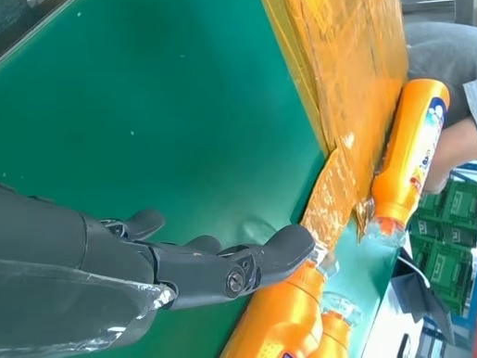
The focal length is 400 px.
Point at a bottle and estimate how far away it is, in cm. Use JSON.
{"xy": [398, 182], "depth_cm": 60.5}
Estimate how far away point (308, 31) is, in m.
0.43
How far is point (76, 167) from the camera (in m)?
0.24
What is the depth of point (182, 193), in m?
0.32
